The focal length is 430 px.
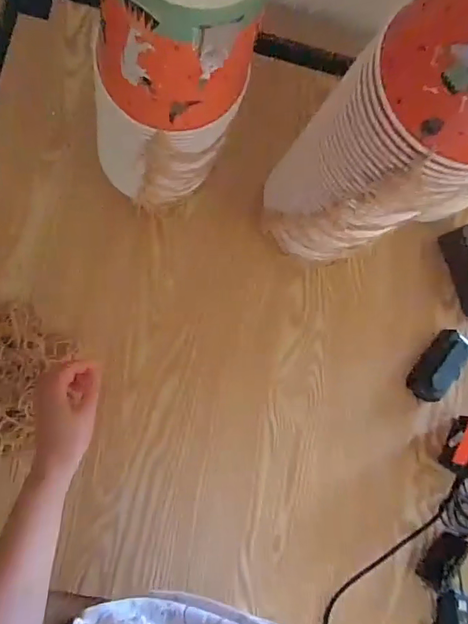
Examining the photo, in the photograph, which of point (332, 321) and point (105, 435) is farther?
point (332, 321)

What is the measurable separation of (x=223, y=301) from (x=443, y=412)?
0.350 metres

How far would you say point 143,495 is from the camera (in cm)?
53.9

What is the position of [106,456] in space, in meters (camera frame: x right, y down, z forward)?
(-0.165, 0.188, 0.527)

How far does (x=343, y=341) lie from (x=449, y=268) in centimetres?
19.3

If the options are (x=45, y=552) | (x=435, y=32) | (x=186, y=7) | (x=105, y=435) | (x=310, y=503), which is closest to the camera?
(x=186, y=7)

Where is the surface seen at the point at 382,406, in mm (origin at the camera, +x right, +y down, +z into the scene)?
(203, 136, 649)

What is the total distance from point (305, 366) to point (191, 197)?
11.45 inches

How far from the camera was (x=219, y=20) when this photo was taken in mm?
332

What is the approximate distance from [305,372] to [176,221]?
281 mm

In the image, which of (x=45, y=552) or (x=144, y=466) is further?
(x=144, y=466)

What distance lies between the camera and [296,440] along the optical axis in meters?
0.609

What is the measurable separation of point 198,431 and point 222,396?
58 mm

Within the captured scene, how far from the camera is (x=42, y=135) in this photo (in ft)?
1.880

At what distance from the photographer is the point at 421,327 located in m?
0.683

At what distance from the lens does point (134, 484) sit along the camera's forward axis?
53.5 centimetres

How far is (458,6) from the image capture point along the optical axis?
0.324 m

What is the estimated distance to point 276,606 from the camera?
22.20 inches

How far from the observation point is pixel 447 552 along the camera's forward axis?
2.082 ft

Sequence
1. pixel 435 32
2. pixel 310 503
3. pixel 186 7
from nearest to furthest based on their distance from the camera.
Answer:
pixel 186 7 < pixel 435 32 < pixel 310 503

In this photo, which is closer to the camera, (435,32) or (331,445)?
(435,32)

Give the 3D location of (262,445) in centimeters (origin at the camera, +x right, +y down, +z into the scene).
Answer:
(3.5, 18.4, 59.5)

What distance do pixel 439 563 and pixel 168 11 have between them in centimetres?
72.1
